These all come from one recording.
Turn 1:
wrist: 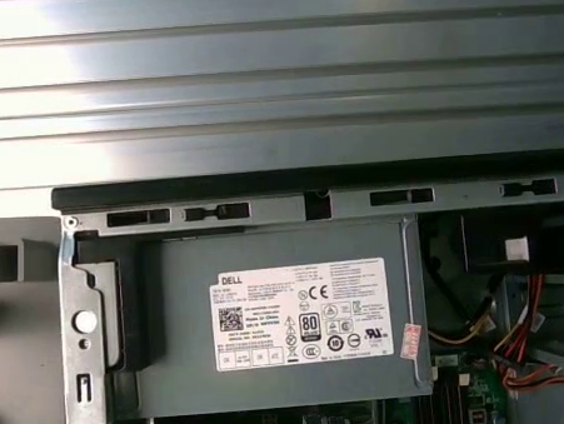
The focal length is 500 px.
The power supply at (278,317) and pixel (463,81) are 270 mm apart.
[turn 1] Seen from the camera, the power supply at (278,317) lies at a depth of 214 mm.
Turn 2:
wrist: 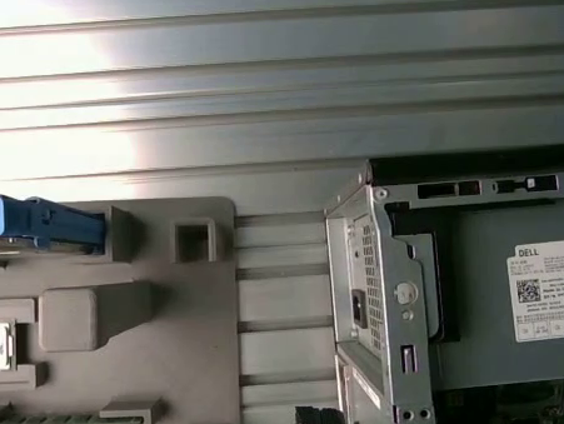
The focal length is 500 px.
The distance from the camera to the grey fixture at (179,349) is 359 mm.
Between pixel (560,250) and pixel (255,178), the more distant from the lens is pixel (255,178).
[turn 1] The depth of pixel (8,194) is 377 mm.
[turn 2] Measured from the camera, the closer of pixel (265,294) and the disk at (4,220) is the disk at (4,220).
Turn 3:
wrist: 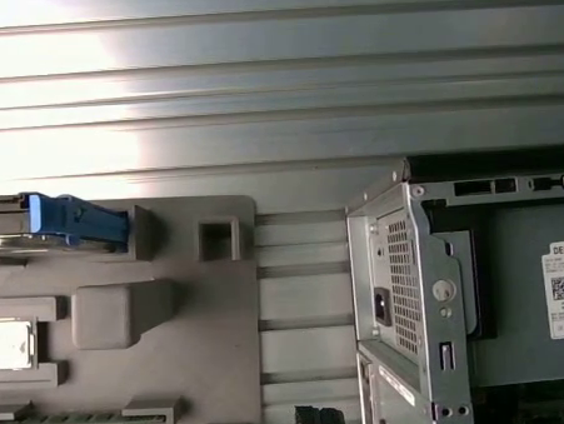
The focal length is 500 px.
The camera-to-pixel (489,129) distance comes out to 385 mm.
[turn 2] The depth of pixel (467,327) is 214 mm.
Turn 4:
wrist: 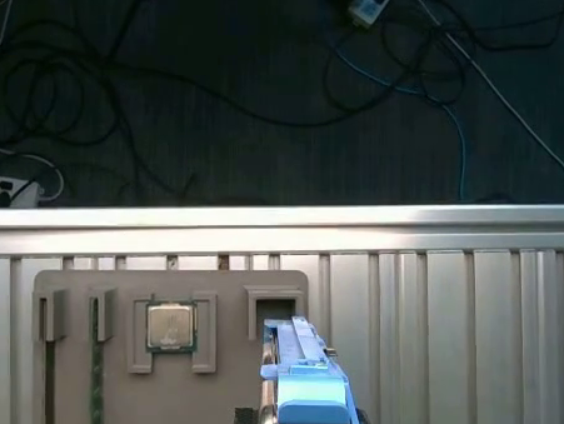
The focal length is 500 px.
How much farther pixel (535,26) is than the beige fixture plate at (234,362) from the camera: 936 mm.
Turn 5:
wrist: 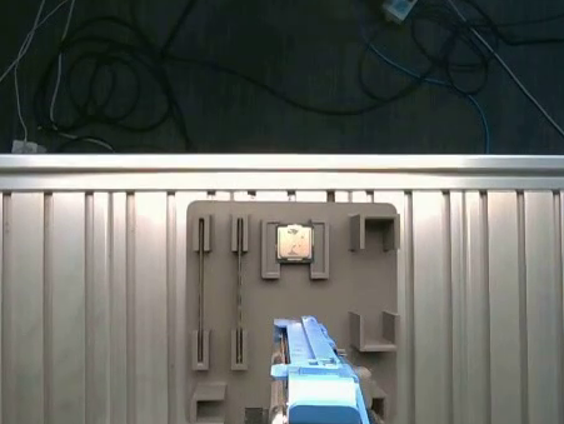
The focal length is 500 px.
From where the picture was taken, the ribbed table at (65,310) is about 473 mm away.
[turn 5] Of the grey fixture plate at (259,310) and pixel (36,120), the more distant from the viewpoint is pixel (36,120).
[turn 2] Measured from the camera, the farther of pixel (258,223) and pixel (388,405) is pixel (258,223).
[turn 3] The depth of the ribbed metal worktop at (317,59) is 388 mm.
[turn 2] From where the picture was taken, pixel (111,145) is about 378 mm away.
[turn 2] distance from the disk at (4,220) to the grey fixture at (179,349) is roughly 186 mm
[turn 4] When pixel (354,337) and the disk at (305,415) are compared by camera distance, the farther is pixel (354,337).
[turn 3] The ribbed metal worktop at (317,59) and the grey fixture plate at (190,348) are 239 mm apart.
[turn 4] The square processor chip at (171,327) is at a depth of 357 mm.
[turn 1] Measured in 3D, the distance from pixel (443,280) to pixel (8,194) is 336 mm.
